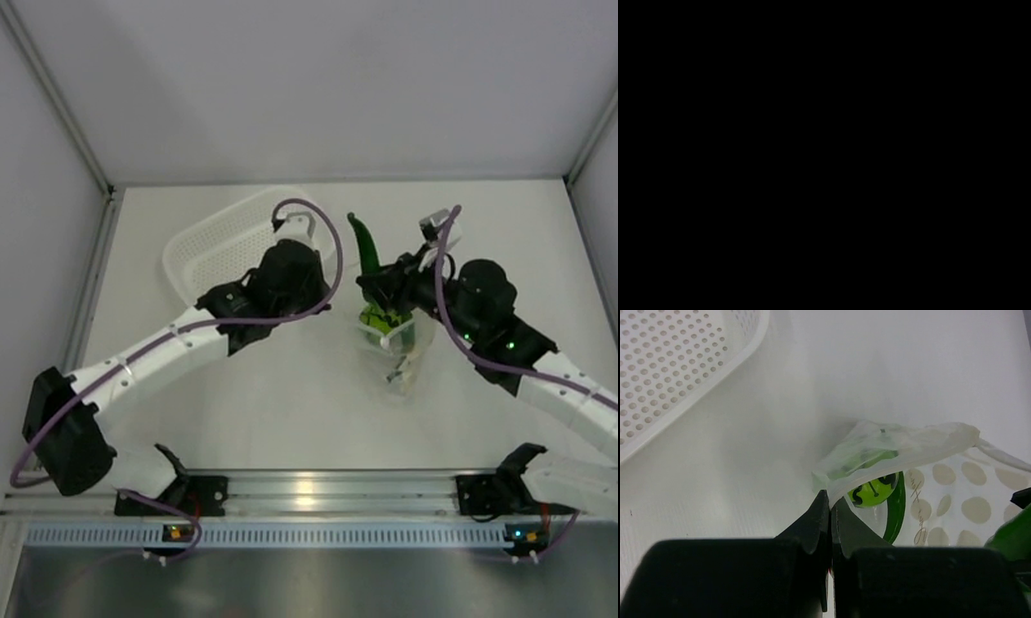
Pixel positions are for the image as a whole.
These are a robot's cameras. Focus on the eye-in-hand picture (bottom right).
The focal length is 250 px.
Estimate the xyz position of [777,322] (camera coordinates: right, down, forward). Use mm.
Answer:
(-71, -197, 344)

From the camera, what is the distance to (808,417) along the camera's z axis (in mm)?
350

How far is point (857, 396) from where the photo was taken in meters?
0.377

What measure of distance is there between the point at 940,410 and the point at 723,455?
35.4 centimetres

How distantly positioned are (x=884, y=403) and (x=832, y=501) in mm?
305

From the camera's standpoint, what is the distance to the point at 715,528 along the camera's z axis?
303 mm

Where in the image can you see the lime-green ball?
(875, 492)

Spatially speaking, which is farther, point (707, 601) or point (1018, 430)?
point (1018, 430)

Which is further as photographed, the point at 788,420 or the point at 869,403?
the point at 869,403

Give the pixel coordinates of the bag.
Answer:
(910,446)

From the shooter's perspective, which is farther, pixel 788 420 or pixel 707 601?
pixel 788 420

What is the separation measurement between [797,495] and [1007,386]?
1.540 feet

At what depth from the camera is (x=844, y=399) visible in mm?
370

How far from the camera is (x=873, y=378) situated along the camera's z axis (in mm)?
389

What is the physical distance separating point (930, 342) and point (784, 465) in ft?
1.092

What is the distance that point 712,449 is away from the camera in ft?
1.006

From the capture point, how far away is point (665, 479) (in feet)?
0.945

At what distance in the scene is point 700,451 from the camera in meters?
0.302

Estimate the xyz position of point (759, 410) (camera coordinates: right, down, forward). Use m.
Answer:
(-0.091, -0.070, 0.328)
